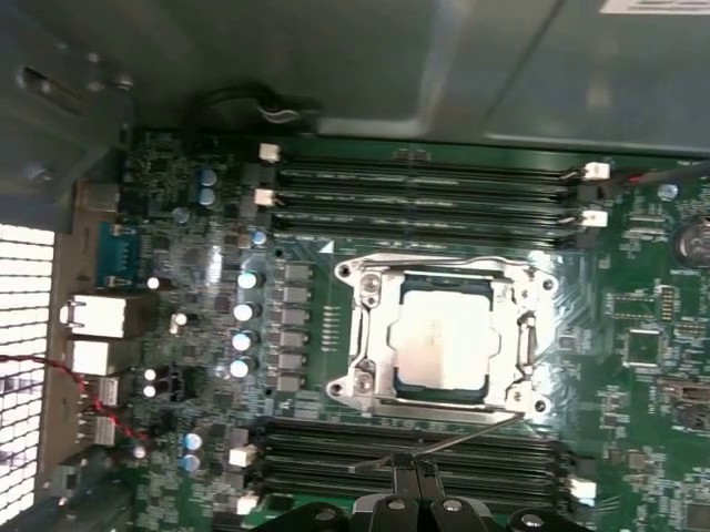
The depth of the thin silver locking lever at (438, 449) is 199 mm.
The surface at (355, 233) appears at a camera distance of 207 mm.
Comparing the surface at (518, 311) with the surface at (21, 278), the nearer to the camera is the surface at (21, 278).
